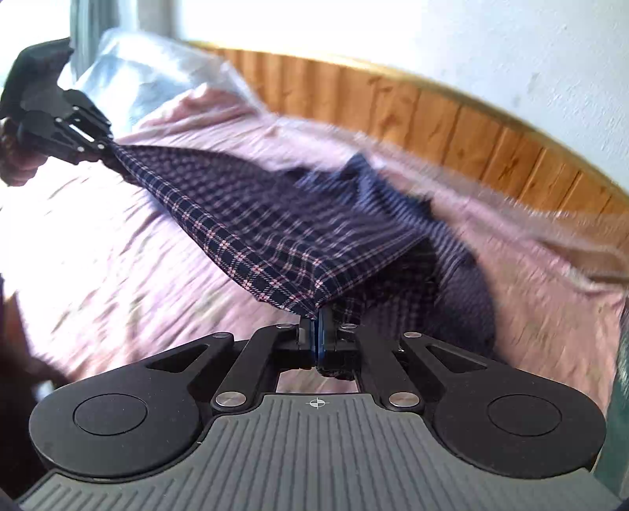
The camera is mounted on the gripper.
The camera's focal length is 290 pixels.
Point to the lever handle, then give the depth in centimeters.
No lever handle visible.
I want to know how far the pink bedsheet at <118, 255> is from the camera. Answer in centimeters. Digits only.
37.4
